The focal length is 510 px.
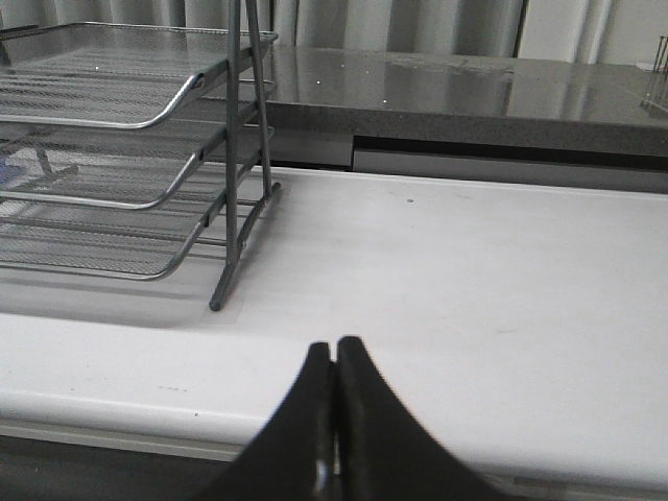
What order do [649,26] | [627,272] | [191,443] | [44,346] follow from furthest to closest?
[649,26], [627,272], [44,346], [191,443]

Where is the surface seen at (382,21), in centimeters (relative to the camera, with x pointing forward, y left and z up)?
(118.2, -11.9, 49.6)

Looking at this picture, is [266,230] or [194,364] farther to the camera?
[266,230]

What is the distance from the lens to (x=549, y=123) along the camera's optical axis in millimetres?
684

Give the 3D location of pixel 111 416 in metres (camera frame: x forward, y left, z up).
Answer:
(0.341, 0.144, -0.117)

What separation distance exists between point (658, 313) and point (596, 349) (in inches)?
3.81

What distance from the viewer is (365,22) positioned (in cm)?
120.0

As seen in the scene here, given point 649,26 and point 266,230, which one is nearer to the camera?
point 266,230

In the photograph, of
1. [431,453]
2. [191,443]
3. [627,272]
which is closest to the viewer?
[431,453]

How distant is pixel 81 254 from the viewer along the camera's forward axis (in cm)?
50.2

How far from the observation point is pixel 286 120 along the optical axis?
0.726 meters

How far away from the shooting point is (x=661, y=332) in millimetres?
439

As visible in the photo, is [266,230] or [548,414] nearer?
[548,414]

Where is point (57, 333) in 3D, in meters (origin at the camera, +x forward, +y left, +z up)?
(0.404, 0.212, -0.074)

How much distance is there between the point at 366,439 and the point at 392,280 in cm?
42.3

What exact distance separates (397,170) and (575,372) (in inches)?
16.37

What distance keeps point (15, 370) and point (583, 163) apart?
702 mm

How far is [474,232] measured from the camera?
0.593 m

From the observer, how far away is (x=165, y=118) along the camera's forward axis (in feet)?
1.174

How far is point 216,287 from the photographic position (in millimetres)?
453

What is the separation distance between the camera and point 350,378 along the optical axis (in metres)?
0.093

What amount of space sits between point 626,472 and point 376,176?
488mm

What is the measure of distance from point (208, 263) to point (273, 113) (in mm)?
298
